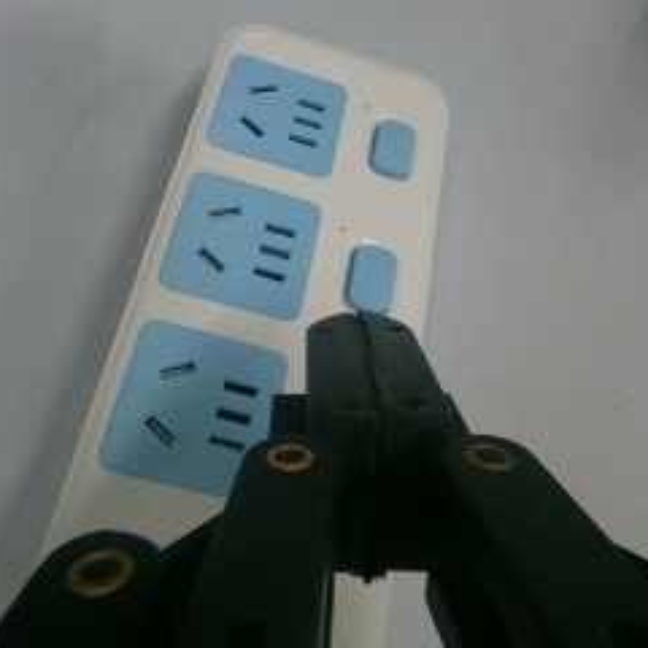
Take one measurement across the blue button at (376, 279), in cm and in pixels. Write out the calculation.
Actual size: about 1.2 cm
Edge pixels: (349, 279), (395, 279)
Size in pixels = 395 - 349 = 46 px
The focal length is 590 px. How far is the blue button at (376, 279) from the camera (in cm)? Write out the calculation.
Distance = focal length * actual size / size in pixels = 590 * 1.2 / 46 = 15.4 cm
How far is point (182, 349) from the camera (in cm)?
13.3
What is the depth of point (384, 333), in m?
0.098
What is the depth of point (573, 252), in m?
0.204
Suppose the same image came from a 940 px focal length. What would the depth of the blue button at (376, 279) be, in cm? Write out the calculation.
Distance = focal length * actual size / size in pixels = 940 * 1.2 / 46 = 24.5 cm
